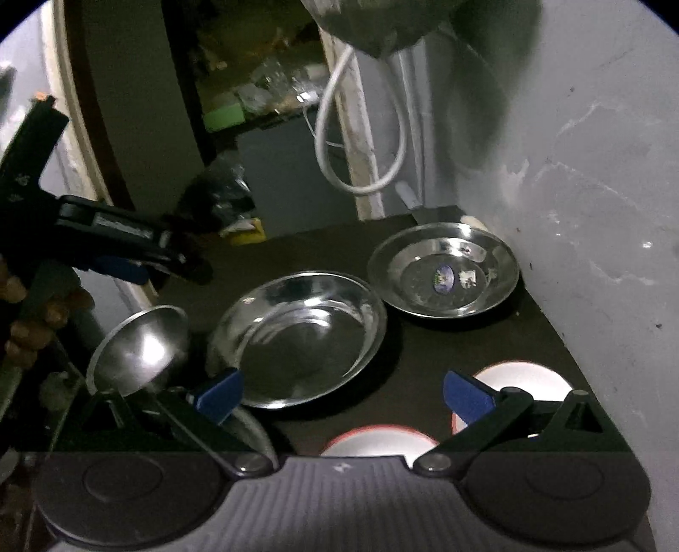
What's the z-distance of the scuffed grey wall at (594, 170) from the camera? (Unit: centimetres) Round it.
14 centimetres, roughly.
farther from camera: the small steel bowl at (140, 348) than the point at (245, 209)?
No
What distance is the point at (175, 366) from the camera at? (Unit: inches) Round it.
The depth is 10 inches.
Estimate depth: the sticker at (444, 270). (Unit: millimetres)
Estimated at 318 millimetres.
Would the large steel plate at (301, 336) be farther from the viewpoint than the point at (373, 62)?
No
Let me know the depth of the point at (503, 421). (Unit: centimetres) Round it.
Depth: 7 centimetres.
